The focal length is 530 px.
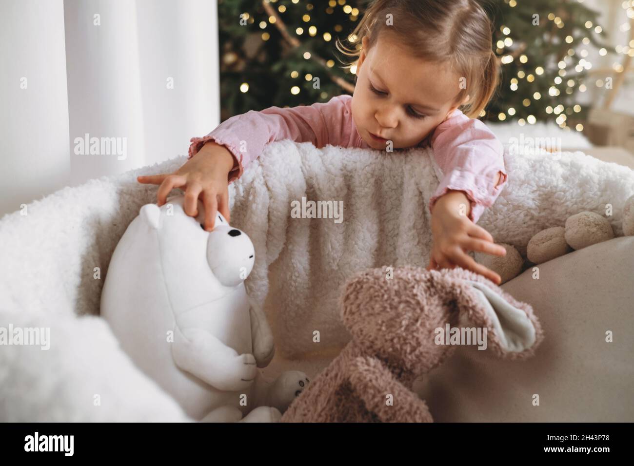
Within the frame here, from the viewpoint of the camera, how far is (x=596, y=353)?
63 cm

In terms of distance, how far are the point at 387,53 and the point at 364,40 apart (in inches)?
5.5

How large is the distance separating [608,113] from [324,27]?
197 centimetres

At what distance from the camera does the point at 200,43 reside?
133 cm

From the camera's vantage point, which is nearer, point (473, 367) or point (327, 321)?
point (473, 367)

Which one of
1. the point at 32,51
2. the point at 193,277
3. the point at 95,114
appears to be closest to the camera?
the point at 193,277

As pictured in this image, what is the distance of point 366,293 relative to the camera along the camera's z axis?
60cm

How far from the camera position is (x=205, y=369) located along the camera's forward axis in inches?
24.3

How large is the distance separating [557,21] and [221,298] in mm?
2507

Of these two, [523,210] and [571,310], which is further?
[523,210]

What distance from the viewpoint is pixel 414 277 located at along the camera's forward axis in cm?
60

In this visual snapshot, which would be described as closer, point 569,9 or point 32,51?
point 32,51

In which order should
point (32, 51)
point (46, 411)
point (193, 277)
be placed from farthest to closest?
point (32, 51) → point (193, 277) → point (46, 411)

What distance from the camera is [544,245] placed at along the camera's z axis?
2.56 ft

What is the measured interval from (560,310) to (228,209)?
0.47 m

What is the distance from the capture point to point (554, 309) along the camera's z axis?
70 cm

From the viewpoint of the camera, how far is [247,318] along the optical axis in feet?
2.32

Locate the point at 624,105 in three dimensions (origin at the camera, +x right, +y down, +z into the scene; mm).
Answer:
(1946, -809, 3369)

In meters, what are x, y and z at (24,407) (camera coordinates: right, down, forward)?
(-0.26, 0.16, 0.48)

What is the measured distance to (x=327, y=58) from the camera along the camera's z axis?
7.48ft

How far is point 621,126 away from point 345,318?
10.3 feet

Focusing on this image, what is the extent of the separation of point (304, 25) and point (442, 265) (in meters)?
1.83

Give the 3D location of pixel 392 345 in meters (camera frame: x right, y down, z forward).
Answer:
(0.08, 0.12, 0.59)
